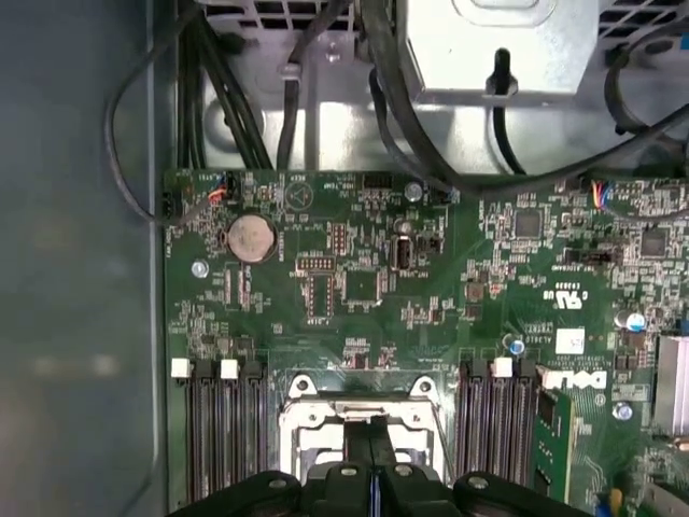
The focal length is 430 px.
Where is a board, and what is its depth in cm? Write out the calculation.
Position in the image: (385, 280)
Opposite edges: (166, 337), (655, 346)
Size in pixels = √((655 − 166)² + (346 − 337)²) = 489 px
Actual size ≈ 22.5 cm
Depth = focal length × actual size / size in pixels = 430 × 22.5 / 489 = 19.8 cm
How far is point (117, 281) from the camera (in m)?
0.157
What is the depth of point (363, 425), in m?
0.147
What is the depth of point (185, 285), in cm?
19.2
